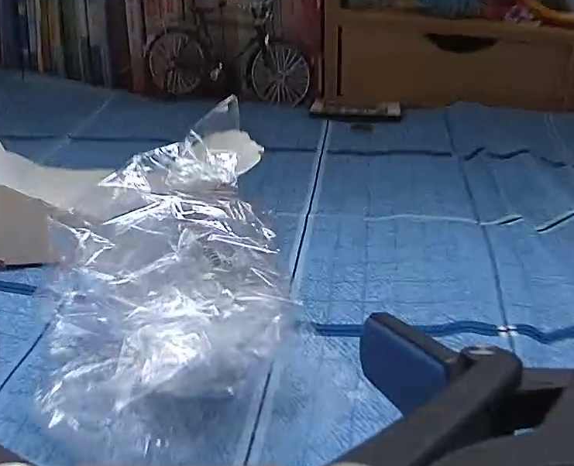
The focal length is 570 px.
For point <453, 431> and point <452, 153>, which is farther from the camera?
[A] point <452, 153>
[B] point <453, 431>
A
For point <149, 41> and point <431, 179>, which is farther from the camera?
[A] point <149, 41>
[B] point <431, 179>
A
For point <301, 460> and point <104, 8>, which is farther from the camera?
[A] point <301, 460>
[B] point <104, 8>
B
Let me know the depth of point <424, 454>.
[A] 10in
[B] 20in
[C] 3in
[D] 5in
C
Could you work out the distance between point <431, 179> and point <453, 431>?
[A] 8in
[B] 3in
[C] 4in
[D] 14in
D
